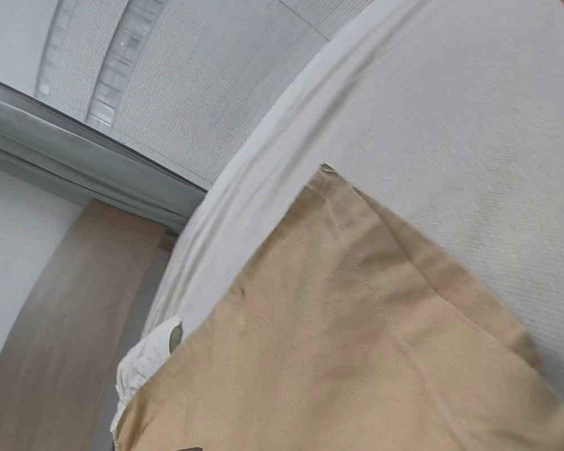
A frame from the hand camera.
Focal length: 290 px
> Estimate the distance between the camera and pixel 384,43. Round it.
0.34 meters
> Give the depth of pixel 236,54 relative to the camera. Round it.
1.07 meters
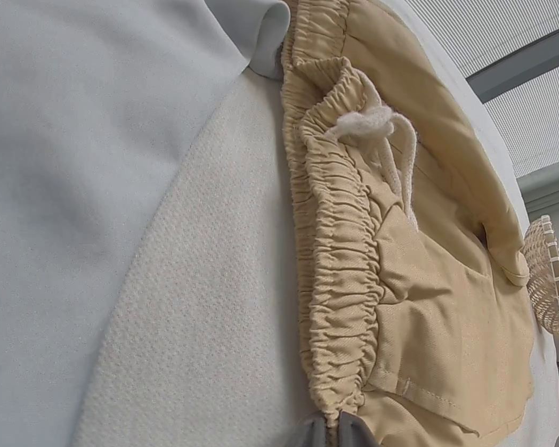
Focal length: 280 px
> Estimate the distance between the camera and pixel 545,258. Round it.
0.36 meters
> Give the depth of pixel 239,58 relative to the camera. Round it.
0.13 meters
